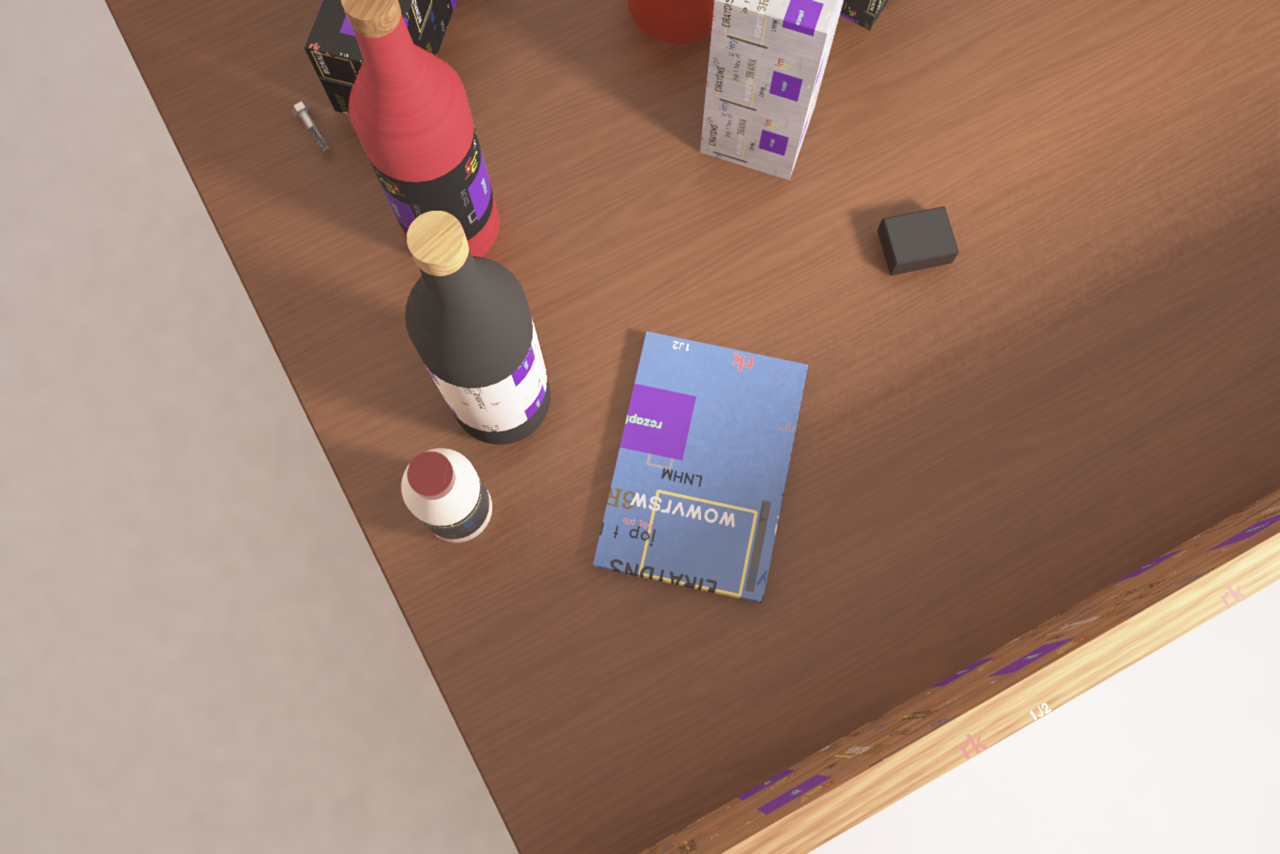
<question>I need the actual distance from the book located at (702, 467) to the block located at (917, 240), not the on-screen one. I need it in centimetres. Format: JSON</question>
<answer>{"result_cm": 24.4}</answer>
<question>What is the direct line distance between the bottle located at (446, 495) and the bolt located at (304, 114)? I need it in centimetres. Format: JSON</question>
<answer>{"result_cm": 37.5}</answer>
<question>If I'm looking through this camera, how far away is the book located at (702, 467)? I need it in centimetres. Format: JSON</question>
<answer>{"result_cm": 89.4}</answer>
